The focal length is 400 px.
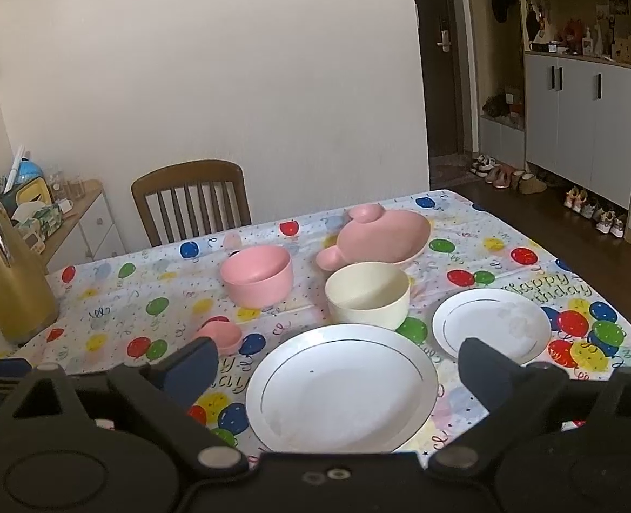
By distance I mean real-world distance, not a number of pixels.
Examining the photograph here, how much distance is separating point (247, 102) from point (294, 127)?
0.660 feet

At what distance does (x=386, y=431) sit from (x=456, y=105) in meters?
3.352

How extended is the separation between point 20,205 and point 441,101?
314.8cm

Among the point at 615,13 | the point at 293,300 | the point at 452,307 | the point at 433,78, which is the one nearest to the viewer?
the point at 452,307

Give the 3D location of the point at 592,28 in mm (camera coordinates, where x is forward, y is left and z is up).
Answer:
(1839, -1776, 1483)

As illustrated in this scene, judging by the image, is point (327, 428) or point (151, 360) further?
point (151, 360)

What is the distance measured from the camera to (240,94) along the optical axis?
1.347 meters

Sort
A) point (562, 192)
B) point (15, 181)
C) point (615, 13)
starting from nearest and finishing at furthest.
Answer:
point (15, 181) < point (615, 13) < point (562, 192)

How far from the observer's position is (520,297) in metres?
0.504

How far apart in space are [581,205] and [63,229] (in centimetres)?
267.1

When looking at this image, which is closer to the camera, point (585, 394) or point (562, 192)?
point (585, 394)

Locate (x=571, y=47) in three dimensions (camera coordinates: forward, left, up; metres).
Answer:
(2.036, -1.709, 1.414)

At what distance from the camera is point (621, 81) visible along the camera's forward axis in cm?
152.9

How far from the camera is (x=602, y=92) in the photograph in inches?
66.67

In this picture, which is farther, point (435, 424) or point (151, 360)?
point (151, 360)

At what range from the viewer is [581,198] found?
2.131 m

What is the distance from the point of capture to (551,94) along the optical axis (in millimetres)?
2115

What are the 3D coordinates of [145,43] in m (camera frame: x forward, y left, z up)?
(1.185, 0.610, 0.741)

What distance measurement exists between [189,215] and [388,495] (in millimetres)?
1501

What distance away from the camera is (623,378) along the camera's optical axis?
70mm

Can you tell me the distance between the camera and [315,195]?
5.188 feet

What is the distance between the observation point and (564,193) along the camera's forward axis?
2359 mm

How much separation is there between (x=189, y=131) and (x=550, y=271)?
125.6 cm
